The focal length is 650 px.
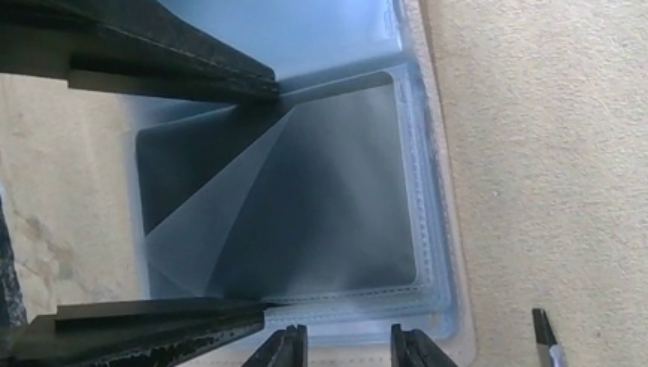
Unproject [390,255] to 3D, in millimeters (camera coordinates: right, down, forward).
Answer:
(17, 18, 163)

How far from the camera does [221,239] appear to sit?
185 millimetres

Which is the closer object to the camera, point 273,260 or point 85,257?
point 273,260

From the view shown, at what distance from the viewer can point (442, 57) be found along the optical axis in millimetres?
171

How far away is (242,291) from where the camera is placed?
0.182 metres

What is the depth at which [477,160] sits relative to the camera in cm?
16.9

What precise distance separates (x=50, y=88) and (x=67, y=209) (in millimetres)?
44

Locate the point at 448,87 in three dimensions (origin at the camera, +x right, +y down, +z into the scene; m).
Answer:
(0.033, -0.025, 0.171)

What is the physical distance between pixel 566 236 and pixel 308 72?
0.079 metres

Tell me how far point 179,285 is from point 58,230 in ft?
0.246

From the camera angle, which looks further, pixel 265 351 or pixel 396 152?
pixel 396 152

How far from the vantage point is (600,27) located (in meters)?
0.153

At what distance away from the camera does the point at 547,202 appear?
161 mm

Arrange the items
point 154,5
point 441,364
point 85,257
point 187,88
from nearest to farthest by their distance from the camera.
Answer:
point 441,364
point 154,5
point 187,88
point 85,257

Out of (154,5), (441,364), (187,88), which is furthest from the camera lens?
(187,88)

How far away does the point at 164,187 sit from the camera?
0.195 metres

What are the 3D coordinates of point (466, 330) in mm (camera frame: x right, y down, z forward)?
(39, 40, 172)

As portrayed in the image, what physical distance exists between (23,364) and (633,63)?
14.3 centimetres

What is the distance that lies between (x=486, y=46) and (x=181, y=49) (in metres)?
0.076

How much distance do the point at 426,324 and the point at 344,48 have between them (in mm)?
76

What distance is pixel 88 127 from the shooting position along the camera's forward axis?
0.756 ft

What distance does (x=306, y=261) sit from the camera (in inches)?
6.81

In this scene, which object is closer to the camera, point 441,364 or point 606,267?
point 441,364
